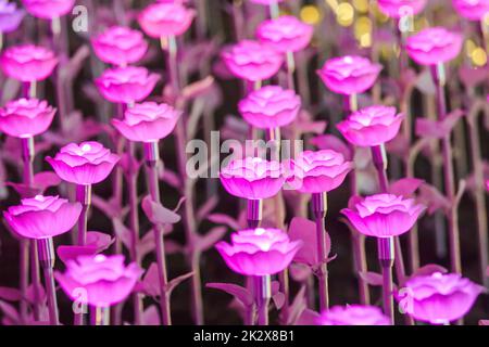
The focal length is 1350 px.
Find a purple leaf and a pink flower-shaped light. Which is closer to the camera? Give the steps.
Purple leaf: pixel (438, 126), depth ≈ 200.5 cm
Pink flower-shaped light: pixel (99, 279), depth ≈ 151.9 cm
Comparison: 151.9 < 200.5
Closer to the camera: pink flower-shaped light
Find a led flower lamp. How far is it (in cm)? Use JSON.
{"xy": [437, 58], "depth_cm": 194.9}
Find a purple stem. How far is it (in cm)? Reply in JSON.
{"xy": [187, 191], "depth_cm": 221.1}
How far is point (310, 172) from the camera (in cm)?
168.1
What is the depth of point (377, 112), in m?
1.773
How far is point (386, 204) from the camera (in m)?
1.636
